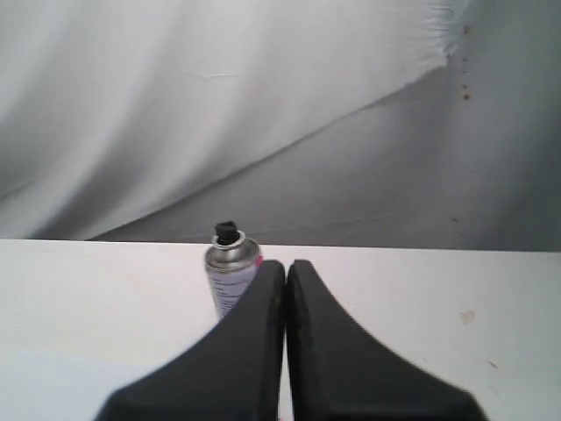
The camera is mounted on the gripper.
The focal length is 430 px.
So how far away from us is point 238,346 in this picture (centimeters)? 7.4
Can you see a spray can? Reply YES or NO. YES.
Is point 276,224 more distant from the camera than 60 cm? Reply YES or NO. YES.
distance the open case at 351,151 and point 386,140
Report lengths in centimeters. Not in this picture.
